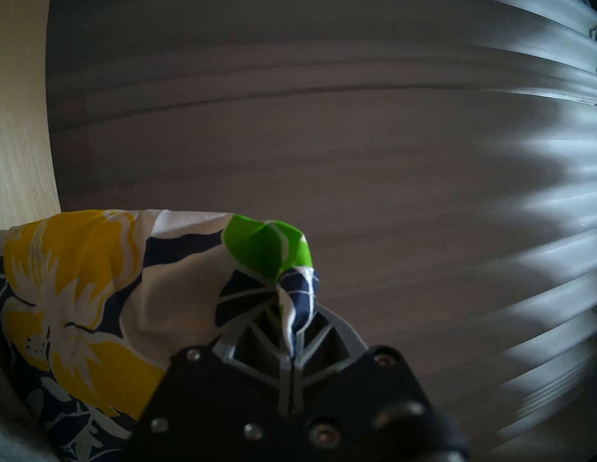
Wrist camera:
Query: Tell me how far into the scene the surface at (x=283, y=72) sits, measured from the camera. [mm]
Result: 724 millimeters.
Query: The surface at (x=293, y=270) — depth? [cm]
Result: 10.7 centimeters.
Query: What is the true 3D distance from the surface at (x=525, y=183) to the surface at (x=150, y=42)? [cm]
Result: 133.6 centimeters.
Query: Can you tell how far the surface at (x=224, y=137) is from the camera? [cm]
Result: 74.5 centimeters.
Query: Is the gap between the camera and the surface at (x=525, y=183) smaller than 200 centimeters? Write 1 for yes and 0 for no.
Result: 1
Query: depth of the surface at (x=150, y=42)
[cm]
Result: 65.2 centimeters.
